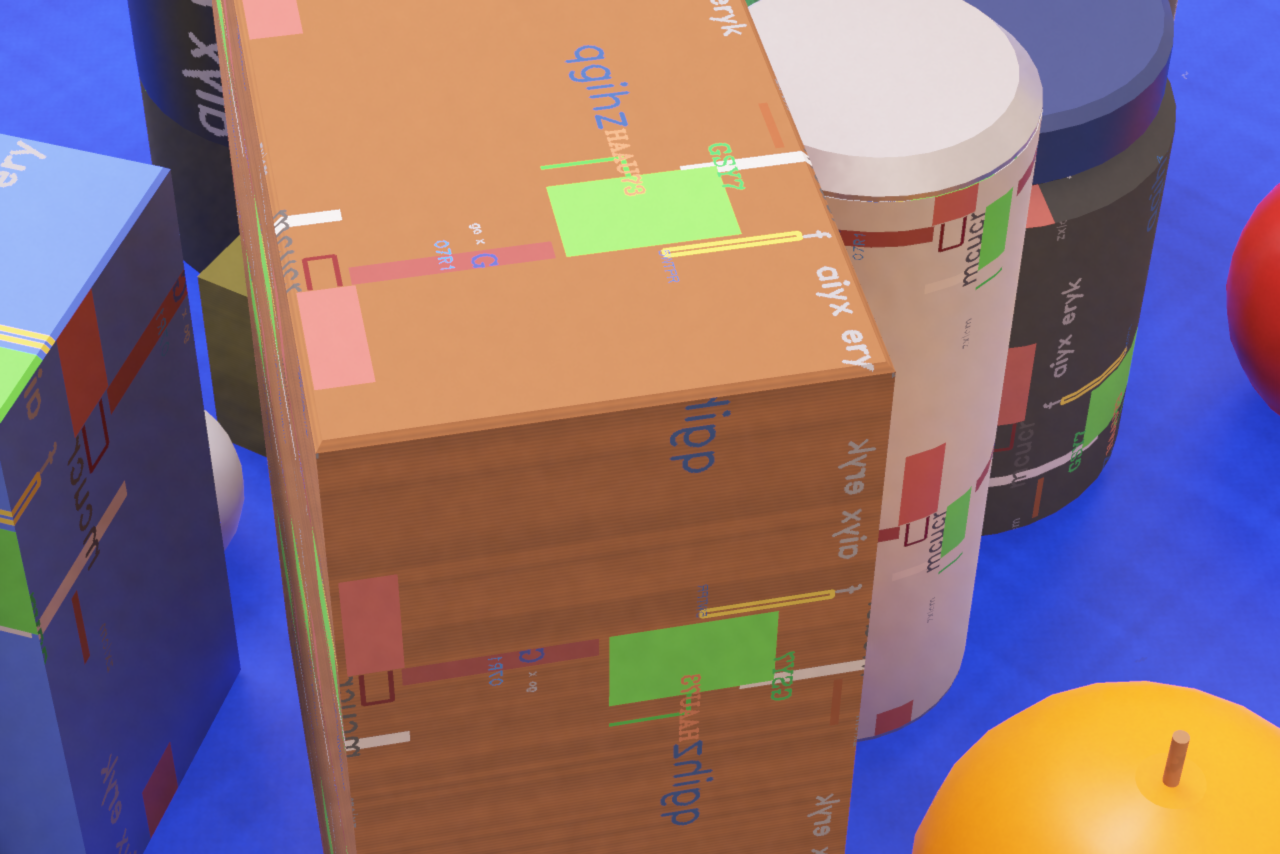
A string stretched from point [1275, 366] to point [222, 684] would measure 207 millimetres.
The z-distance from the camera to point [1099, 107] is 457 millimetres.
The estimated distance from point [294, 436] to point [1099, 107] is 196 millimetres.
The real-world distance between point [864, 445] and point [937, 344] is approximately 152 millimetres.
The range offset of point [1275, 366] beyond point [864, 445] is 251 millimetres.
